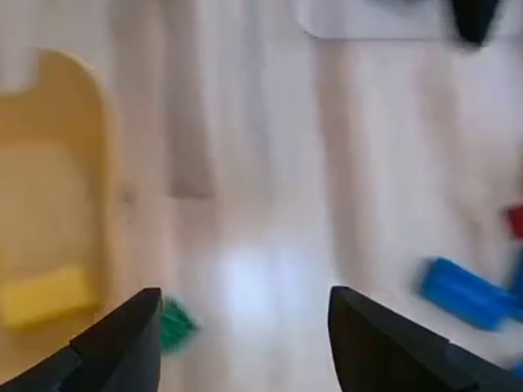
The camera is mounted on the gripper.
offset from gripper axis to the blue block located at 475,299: Right: 20.2 cm / down: 11.5 cm
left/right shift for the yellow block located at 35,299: Left: 12.4 cm
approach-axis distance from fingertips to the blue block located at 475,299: 20.8 cm
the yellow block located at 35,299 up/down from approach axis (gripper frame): Down: 9.6 cm
